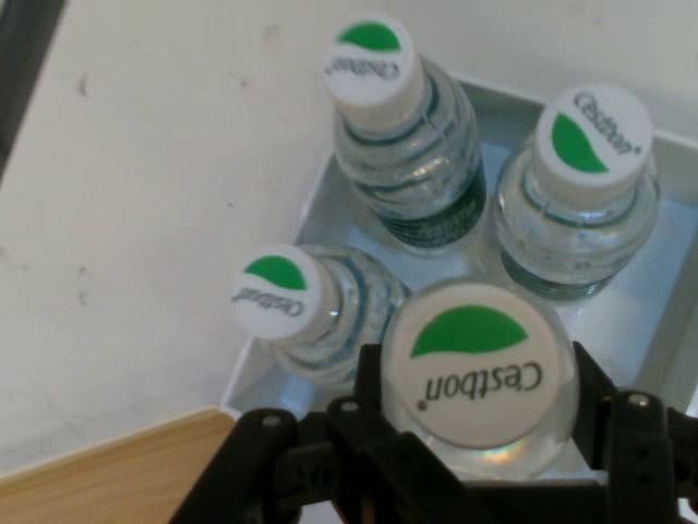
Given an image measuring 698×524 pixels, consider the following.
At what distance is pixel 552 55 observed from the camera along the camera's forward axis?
1.292ft

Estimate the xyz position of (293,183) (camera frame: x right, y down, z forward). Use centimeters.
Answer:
(-3.6, -4.9, 42.0)

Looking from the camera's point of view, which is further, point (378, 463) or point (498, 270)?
point (498, 270)

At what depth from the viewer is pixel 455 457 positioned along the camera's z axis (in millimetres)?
148

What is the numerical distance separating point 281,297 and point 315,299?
0.011 m

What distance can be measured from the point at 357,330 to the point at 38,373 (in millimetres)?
292

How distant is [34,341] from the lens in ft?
1.469

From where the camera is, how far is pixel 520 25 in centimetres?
40.2

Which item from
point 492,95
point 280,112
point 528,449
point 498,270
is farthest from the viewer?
point 280,112

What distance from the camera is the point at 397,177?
0.258 m

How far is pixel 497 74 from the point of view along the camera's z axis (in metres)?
0.400

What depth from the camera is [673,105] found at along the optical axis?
37.1 cm

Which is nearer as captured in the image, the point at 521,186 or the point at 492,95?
the point at 521,186

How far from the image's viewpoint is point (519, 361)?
150mm

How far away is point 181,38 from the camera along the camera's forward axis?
18.10 inches

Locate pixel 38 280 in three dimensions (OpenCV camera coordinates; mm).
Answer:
(-213, 13, 456)

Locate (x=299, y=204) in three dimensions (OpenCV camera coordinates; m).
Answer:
(-0.032, -0.036, 0.417)

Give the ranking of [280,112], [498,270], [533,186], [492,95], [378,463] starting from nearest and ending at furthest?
1. [378,463]
2. [533,186]
3. [492,95]
4. [498,270]
5. [280,112]

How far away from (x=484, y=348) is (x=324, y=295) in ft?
0.242

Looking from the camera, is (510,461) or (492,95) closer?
(510,461)

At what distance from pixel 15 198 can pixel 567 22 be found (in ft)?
1.269

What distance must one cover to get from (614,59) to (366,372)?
301 mm

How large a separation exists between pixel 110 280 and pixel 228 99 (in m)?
0.143
